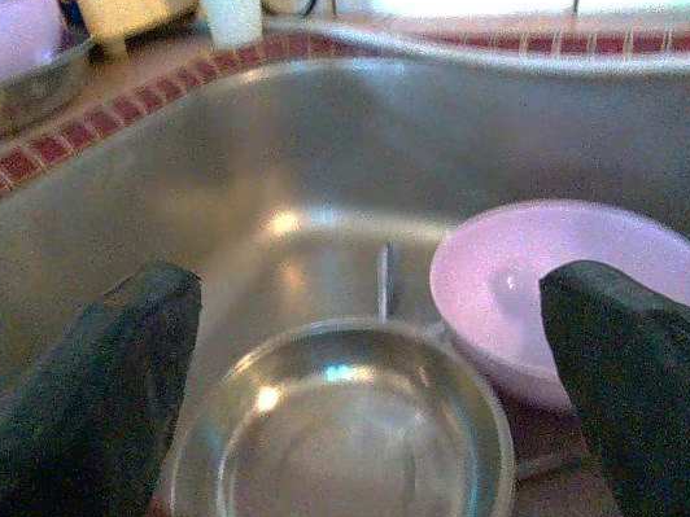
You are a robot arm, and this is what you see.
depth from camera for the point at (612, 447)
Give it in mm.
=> Approx. 80 millimetres
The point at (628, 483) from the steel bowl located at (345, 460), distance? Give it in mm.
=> Approx. 191 millimetres
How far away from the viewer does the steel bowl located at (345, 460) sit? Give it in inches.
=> Approx. 9.9 inches
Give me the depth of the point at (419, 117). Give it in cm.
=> Approx. 35.2 centimetres
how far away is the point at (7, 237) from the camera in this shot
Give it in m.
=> Approx. 0.245 metres
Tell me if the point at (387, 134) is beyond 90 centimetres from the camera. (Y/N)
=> N
